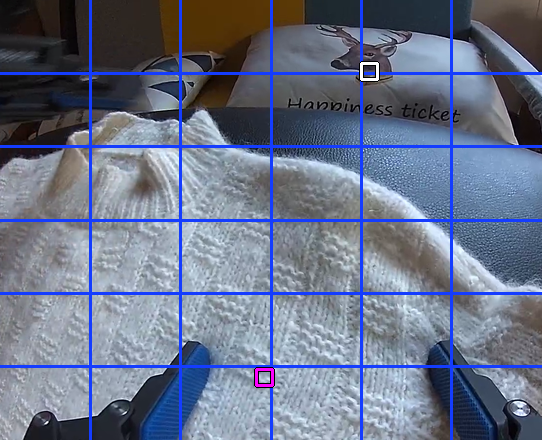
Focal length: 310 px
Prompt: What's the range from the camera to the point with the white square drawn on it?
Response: 44.9cm

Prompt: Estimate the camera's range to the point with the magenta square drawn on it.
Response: 10.0cm

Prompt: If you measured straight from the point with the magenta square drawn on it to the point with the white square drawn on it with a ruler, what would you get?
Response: 49.2cm

